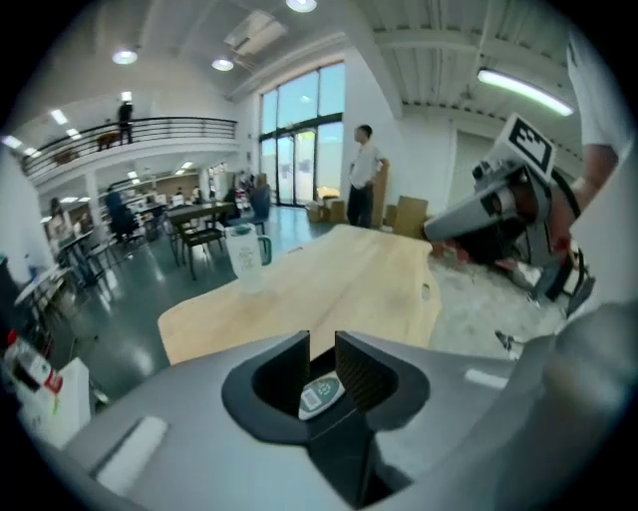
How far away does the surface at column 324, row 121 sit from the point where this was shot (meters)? It's 3.01 m away.
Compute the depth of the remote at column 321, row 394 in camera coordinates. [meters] Somewhere near 0.21 m.
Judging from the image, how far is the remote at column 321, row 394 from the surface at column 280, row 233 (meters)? Around 2.62 m.
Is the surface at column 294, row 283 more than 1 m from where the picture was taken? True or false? False
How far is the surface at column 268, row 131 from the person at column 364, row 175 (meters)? Looks like 4.40 m.
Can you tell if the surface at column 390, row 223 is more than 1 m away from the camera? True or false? True
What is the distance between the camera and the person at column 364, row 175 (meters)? The camera is 1.70 m from the person at column 364, row 175.
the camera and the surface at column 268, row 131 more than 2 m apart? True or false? True
